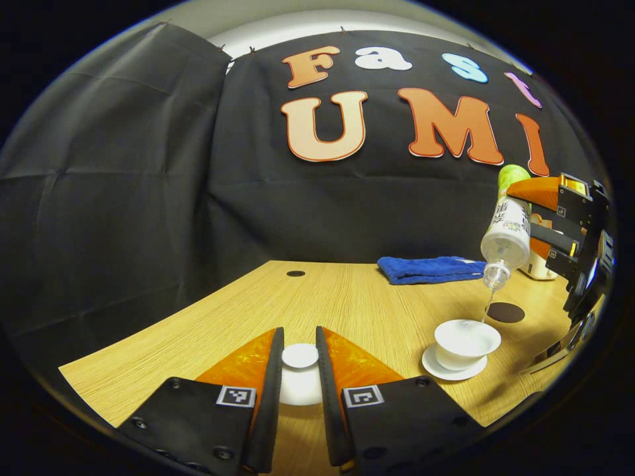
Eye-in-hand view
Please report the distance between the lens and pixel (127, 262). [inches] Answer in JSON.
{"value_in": 14}
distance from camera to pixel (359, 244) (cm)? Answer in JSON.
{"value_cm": 72}
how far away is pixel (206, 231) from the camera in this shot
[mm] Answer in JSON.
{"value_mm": 721}
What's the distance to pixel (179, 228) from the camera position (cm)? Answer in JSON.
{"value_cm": 54}
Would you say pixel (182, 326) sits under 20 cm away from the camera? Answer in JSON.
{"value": false}
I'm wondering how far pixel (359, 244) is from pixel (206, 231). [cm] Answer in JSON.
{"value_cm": 57}
